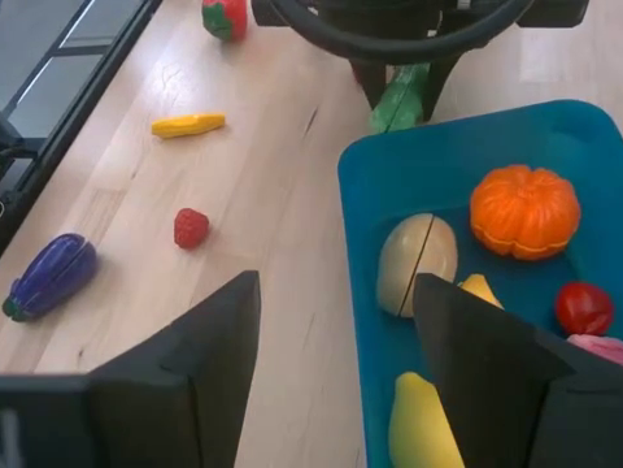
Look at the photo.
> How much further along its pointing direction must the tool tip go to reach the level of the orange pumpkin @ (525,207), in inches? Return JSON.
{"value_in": 4.2}
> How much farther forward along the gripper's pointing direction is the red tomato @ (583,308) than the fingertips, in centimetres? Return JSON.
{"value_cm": 7.8}
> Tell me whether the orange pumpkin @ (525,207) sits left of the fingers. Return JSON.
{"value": false}
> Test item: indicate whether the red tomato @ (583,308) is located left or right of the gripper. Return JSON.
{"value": "right"}
